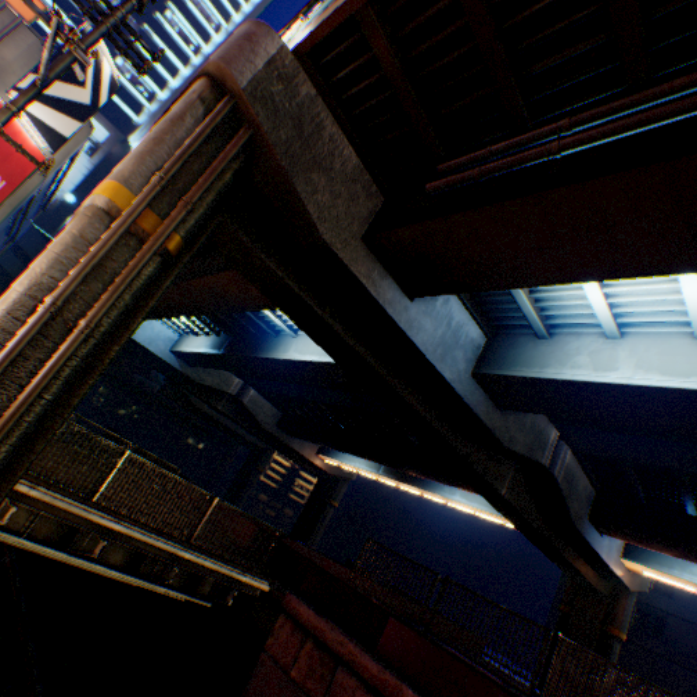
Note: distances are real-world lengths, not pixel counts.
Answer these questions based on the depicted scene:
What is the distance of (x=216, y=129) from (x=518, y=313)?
861 cm

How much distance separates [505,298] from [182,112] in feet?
28.1

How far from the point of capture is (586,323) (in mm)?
11175

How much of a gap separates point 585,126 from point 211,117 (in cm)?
624

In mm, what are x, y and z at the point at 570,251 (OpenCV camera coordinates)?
(3794, -1641, 7681)

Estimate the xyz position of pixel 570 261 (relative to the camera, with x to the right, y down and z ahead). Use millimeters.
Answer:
(3884, -1511, 7853)

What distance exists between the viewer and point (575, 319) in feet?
37.3

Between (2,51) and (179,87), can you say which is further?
(179,87)

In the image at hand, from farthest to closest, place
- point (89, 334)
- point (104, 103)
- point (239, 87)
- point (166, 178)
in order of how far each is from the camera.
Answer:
point (104, 103), point (239, 87), point (166, 178), point (89, 334)

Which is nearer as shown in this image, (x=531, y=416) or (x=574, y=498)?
(x=531, y=416)

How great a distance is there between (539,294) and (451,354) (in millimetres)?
2722

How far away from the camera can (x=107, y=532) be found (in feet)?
31.2

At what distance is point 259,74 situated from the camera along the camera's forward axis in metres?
8.46

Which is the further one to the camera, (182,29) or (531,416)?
(182,29)

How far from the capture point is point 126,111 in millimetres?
43938

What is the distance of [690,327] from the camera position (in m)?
9.78

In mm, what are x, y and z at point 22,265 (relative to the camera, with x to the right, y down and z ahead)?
(-41500, -10480, 57381)

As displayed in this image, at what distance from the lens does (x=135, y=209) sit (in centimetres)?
735

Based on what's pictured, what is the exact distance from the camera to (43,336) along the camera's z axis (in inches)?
270

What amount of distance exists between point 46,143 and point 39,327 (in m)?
15.7

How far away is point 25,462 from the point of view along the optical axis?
7.34 meters

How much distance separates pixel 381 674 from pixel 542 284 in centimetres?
838

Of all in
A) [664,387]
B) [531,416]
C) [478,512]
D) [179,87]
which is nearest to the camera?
[664,387]
